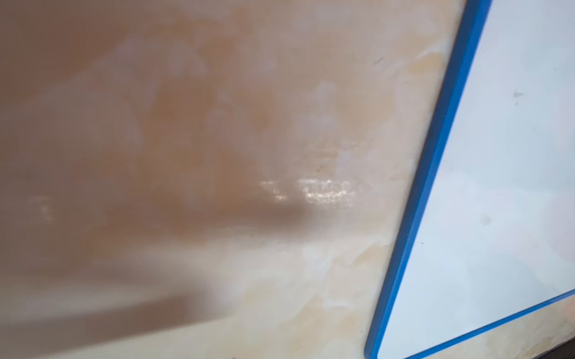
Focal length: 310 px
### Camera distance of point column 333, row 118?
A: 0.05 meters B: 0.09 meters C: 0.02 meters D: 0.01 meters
B

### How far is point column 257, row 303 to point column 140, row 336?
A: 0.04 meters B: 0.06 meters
A

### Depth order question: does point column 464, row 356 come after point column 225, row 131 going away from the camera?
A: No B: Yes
B

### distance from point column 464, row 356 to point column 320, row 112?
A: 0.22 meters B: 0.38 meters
A

